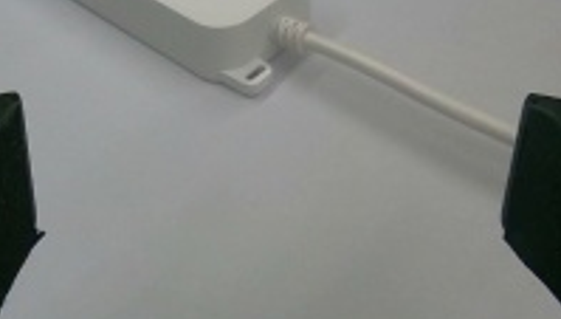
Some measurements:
Find the distance between the point at (218,100) and the camera. Use centimetres. Leave out the unit. 26.6
Which of the point at (63,283) and the point at (410,18) is at the greater distance from the camera? point at (410,18)
How far back from the lens is the point at (43,187)? Use centimetres. Leave out the unit. 23.3
